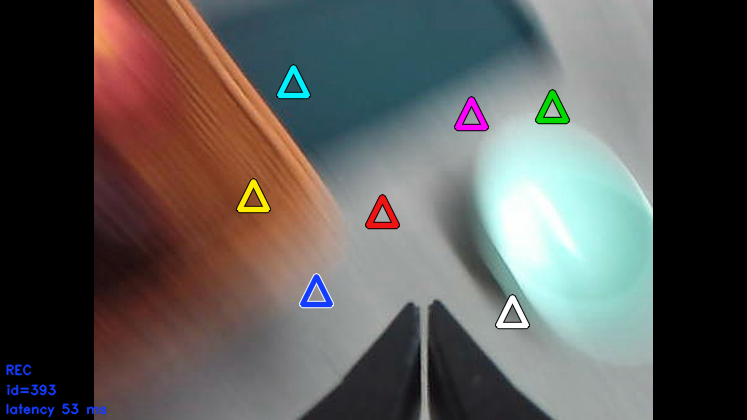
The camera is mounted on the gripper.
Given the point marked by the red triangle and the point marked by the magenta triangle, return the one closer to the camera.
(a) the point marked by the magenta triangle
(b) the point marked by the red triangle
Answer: b
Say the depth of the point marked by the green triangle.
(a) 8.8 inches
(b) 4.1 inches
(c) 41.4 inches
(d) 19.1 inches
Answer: d
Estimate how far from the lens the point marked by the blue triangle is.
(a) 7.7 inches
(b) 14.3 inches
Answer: b
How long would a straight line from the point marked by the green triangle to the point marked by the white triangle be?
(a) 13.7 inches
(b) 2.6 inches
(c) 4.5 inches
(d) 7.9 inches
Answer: d
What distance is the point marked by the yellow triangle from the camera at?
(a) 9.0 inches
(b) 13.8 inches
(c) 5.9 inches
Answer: b
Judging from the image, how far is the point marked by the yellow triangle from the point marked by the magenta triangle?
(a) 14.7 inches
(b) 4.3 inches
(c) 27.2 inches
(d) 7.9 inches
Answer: d
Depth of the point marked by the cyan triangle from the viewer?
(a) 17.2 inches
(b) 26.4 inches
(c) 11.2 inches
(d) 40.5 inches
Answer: a
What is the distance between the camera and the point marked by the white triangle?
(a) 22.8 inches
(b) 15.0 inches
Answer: b
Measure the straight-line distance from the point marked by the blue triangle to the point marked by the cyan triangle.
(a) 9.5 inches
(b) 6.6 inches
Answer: b
